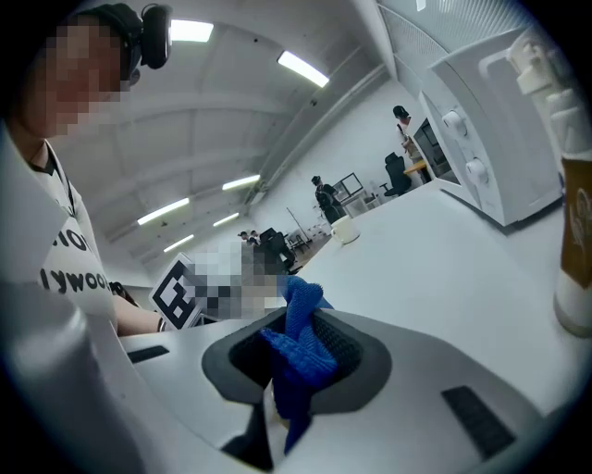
the surface at (346, 192) camera range ... 3.0 m.
the surface at (239, 207)-the surface at (319, 119) closer to camera ... The surface at (319, 119).
depth reading for the surface at (181, 145) ... 2.0 m.
